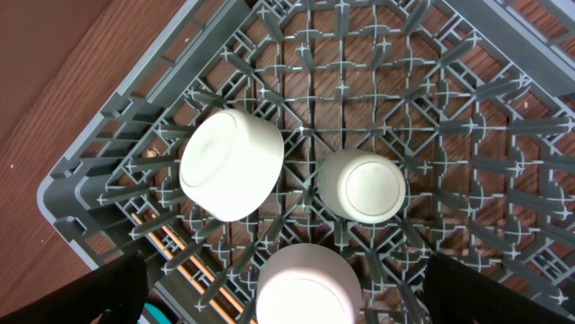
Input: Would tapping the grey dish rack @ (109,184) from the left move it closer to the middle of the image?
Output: yes
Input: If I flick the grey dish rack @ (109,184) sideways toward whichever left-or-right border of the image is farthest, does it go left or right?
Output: right
